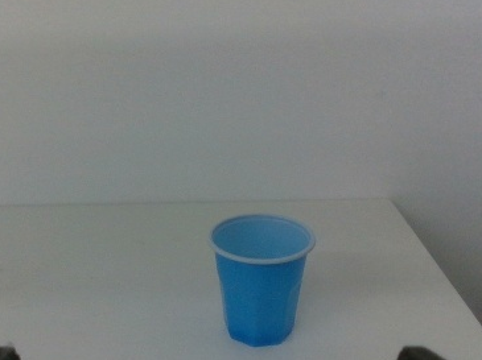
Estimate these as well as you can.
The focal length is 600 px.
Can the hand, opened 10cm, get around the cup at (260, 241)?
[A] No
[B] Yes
B
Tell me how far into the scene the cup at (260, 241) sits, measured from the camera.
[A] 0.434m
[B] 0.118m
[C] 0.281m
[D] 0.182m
A
